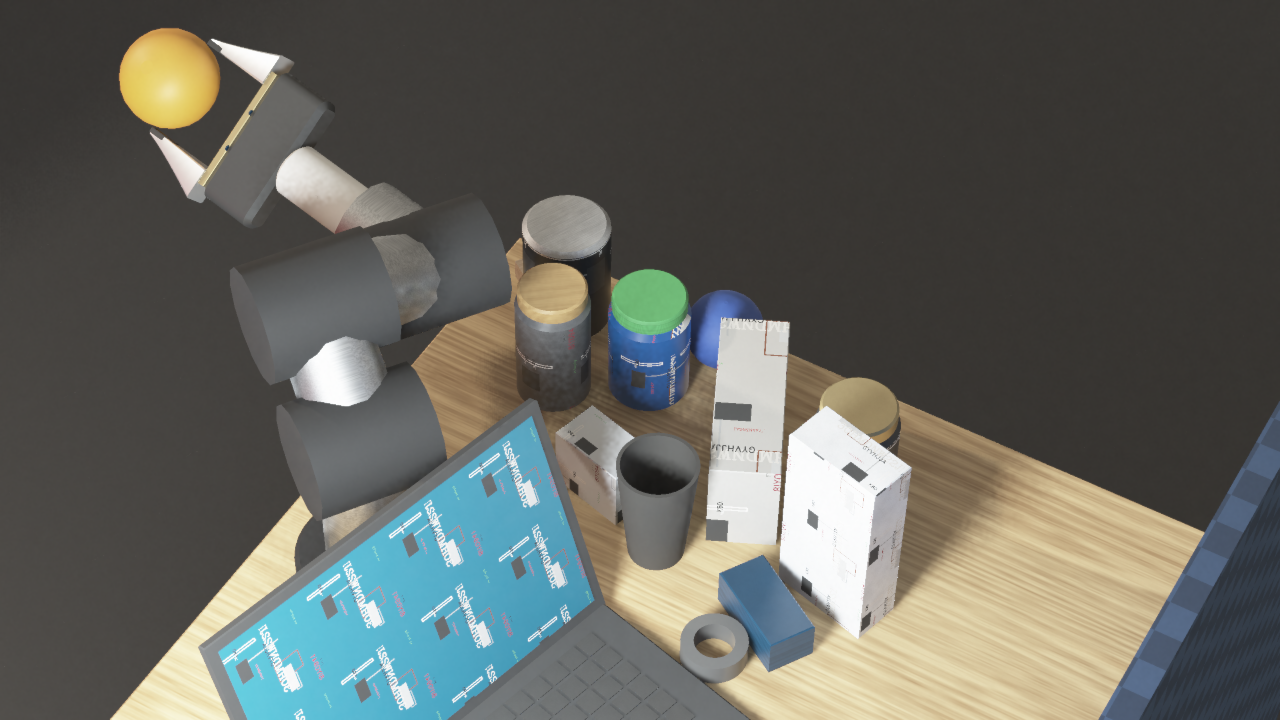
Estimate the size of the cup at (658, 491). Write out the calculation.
True size ~ 11.1 cm
Endpoints: (658, 433), (658, 569)
Apparent size = 569 - 433 = 136 px
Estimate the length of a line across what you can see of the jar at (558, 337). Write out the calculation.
True size ~ 6.1 cm
Endpoints: (515, 337), (590, 337)
Apparent size = 590 - 515 = 75 px
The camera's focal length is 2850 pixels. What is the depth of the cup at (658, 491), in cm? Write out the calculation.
Distance = focal length * true size / apparent size = 2850 * 11.1 / 136 = 232.6 cm
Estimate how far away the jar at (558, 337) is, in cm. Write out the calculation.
Distance = focal length * true size / apparent size = 2850 * 6.1 / 75 = 231.8 cm
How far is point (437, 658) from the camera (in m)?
2.110
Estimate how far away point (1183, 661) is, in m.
1.692
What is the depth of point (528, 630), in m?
2.167
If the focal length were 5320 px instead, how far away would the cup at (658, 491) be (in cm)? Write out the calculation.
Distance = focal length * true size / apparent size = 5320 * 11.1 / 136 = 434.2 cm
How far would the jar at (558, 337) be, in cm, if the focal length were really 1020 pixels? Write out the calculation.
Distance = focal length * true size / apparent size = 1020 * 6.1 / 75 = 83.0 cm
